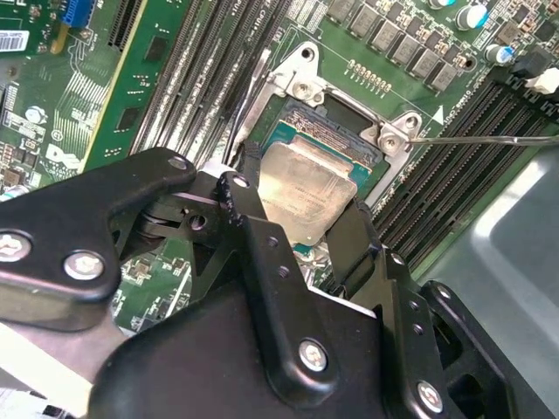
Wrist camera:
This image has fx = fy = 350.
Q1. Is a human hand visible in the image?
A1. No, none is visible.

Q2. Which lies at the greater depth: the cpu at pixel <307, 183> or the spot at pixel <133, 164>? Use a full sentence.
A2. Between the cpu at pixel <307, 183> and the spot at pixel <133, 164>, the one lying at greater depth is the cpu at pixel <307, 183>.

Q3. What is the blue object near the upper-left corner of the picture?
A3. It is a blue plastic connector on the circuit board.

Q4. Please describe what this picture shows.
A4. A black mechanical gripper is positioned over a processor with a metal lid on a green circuit board, with rows of long black slots nearby.

